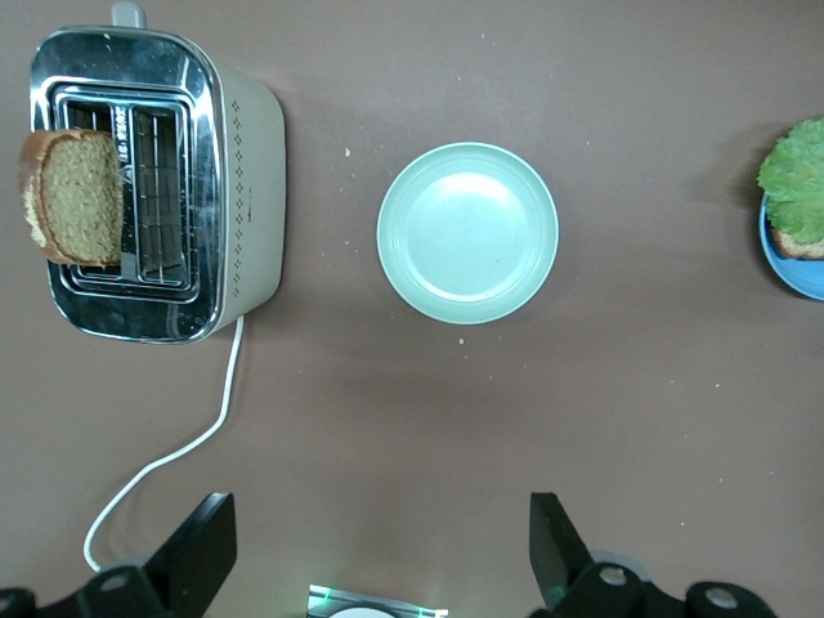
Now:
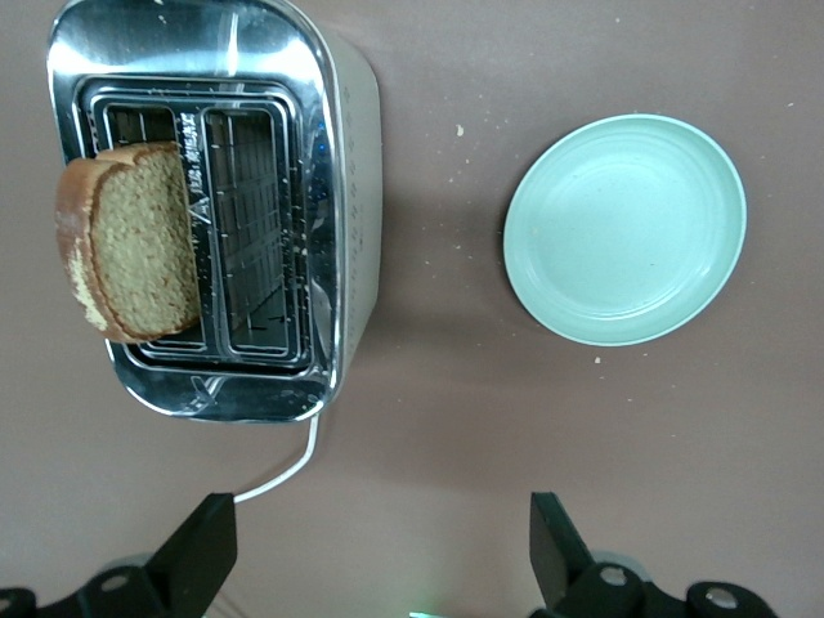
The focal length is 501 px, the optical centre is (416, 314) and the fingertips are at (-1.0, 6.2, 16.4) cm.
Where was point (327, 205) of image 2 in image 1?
[213, 175]
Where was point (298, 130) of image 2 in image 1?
[194, 123]
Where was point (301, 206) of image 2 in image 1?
[195, 175]
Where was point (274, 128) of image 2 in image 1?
[178, 121]
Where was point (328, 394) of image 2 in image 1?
[211, 319]
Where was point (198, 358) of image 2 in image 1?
[115, 285]
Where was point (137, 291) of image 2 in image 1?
[72, 225]
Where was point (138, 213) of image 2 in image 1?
[79, 171]
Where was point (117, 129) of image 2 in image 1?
[75, 119]
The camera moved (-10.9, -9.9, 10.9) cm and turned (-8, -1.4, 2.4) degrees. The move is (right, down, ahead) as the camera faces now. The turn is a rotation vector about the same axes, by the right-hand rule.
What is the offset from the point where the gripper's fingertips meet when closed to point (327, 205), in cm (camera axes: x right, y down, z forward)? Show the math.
Same point in image 1: (213, 175)
Lens distortion: small
Corrected for the turn = (213, 175) rotated by (8, 1.4, -2.4) degrees = (210, 107)
Shift in x = 210 - 327 = -117 px
Pixels from centre = 210 - 416 = -206 px
Depth = (focal length × move right - pixels from centre × move ahead) / shift = (501 × (-10.9) - (-206) × 10.9) / (-117) = (-5460.9 - (-2245.4)) / (-117) = -3215.5 / (-117) = 27.5 cm
Right of the camera = (x - centre x) × depth / focal length = (327 - 416) × 27.5 / 501 = -4.9 cm
Down from the camera = (y - centre y) × depth / focal length = (205 - 314) × 27.5 / 501 = -6.0 cm
Offset = (right, down, depth) - fingertips = (-4.9, -6.0, 27.5) - (-1.0, 6.2, 16.4) = (-3.9, -12.2, 11.1) cm
Would closing now pinch that exact spot? no
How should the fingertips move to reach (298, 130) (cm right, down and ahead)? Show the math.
Same point in image 1: (194, 123)
Lens distortion: small
Corrected for the turn = (194, 123) rotated by (8, 1.4, -2.4) degrees = (185, 51)
Shift in x = 185 - 298 = -113 px
Pixels from centre = 185 - 416 = -231 px
Depth = (focal length × move right - pixels from centre × move ahead) / shift = (501 × (-10.9) - (-231) × 10.9) / (-113) = (-5460.9 - (-2517.9)) / (-113) = -2943 / (-113) = 26.0 cm
Right of the camera = (x - centre x) × depth / focal length = (298 - 416) × 26.0 / 501 = -6.1 cm
Down from the camera = (y - centre y) × depth / focal length = (130 - 314) × 26.0 / 501 = -9.5 cm
Offset = (right, down, depth) - fingertips = (-6.1, -9.5, 26.0) - (-1.0, 6.2, 16.4) = (-5.1, -15.7, 9.6) cm
Would closing now pinch that exact spot? no
